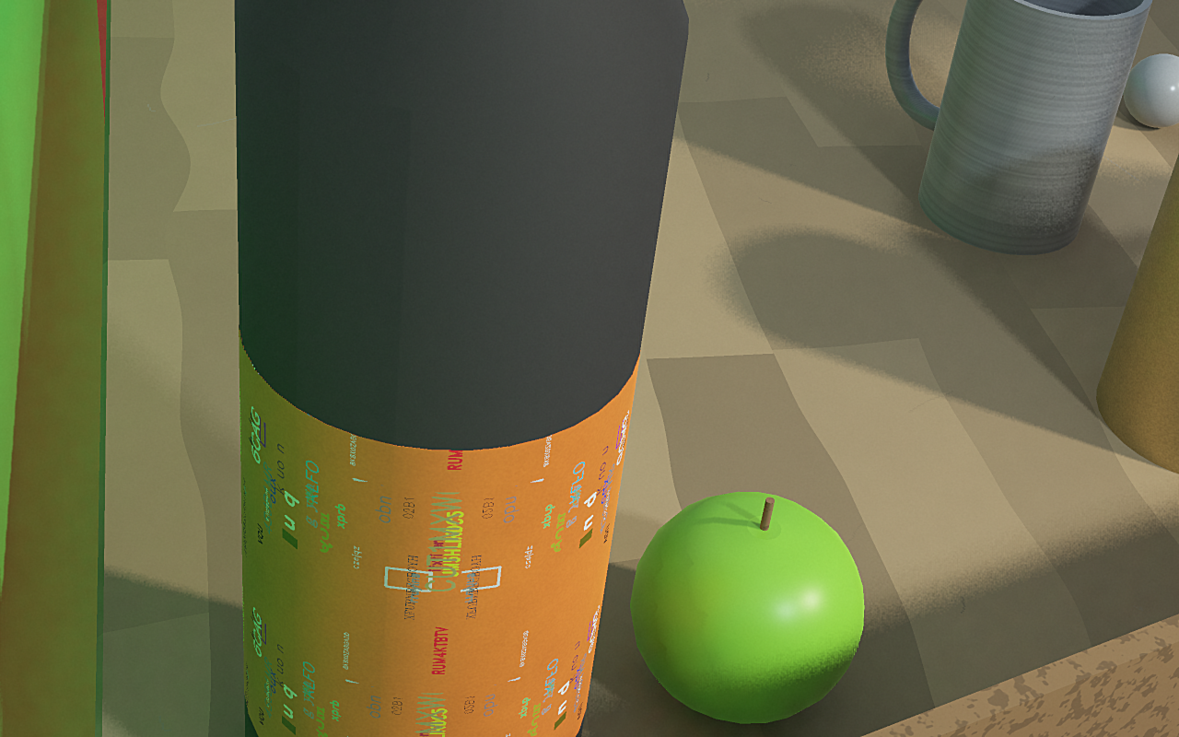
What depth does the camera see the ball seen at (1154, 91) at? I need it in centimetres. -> 81.5 cm
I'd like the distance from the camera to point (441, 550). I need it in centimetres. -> 38.9 cm
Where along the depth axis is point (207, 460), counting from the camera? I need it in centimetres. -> 59.3 cm
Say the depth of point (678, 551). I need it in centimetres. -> 50.5 cm
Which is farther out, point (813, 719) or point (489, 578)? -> point (813, 719)
